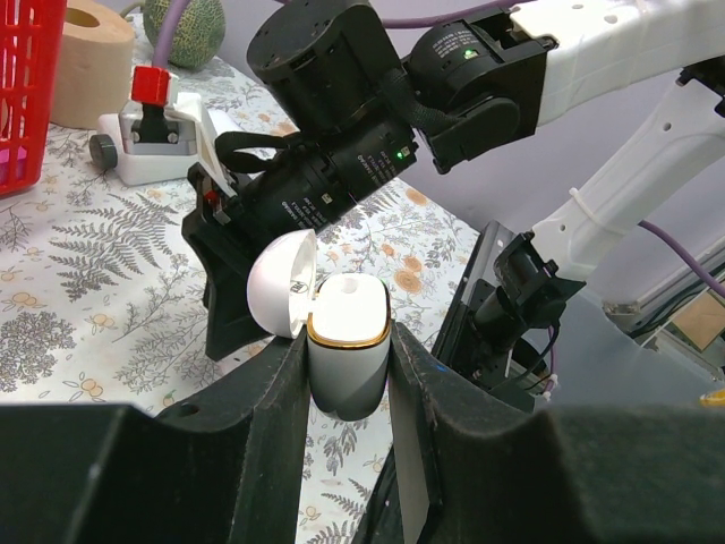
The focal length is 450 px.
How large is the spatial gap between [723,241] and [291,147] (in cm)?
69.7

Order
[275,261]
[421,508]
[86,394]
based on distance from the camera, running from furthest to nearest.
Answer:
[86,394] → [275,261] → [421,508]

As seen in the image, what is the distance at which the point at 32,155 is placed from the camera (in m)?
0.39

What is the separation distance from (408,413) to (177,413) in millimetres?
40

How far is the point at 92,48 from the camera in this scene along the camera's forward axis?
45.1cm

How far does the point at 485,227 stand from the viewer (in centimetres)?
79.4

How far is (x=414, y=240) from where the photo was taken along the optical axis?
653 millimetres

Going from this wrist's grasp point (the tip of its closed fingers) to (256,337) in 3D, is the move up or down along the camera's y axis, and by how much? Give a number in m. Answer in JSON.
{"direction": "down", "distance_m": 0.026}

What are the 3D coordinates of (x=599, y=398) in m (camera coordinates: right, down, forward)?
(0.332, 0.165, 0.593)

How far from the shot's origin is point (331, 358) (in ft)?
0.37

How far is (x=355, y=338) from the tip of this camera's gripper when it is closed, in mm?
37

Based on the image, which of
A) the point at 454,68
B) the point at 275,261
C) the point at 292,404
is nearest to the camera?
the point at 292,404

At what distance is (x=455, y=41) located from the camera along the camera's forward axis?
25.6cm

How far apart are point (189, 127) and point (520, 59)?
0.19m

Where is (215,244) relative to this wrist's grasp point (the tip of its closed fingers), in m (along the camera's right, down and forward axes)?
(-0.078, -0.036, 0.107)

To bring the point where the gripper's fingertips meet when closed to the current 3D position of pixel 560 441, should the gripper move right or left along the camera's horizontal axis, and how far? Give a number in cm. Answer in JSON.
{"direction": "right", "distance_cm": 1.7}

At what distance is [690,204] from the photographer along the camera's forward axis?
2.151 ft

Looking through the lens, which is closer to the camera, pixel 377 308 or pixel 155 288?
pixel 377 308

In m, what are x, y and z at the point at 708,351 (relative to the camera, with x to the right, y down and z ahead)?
(0.661, 0.141, 0.817)

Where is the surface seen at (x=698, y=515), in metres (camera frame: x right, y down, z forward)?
(0.023, 0.016, 0.030)

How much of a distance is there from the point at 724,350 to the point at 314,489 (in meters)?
0.90

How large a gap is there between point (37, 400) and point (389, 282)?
0.38 meters

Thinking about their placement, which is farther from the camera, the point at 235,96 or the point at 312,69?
the point at 235,96

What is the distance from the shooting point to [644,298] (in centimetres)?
74.4

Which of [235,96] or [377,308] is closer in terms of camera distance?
[377,308]

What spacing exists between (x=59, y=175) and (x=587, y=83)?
19.01 inches

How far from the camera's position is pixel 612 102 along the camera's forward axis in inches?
24.78
